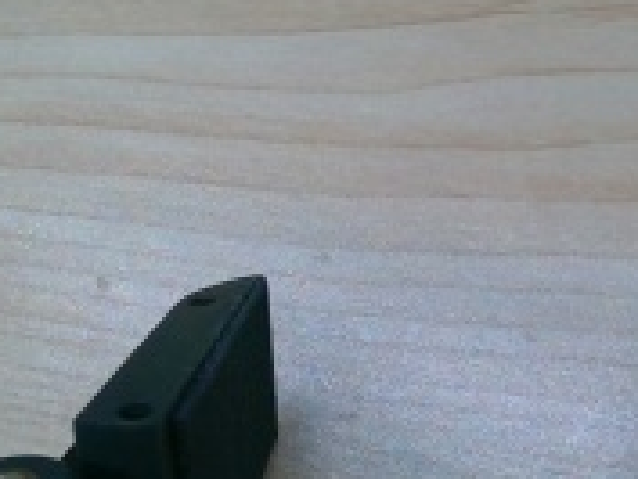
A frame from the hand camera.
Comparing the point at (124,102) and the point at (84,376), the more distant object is the point at (124,102).
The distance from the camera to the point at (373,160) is 13 centimeters.
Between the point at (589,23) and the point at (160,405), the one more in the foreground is the point at (160,405).
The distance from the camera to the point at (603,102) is 13 centimeters.
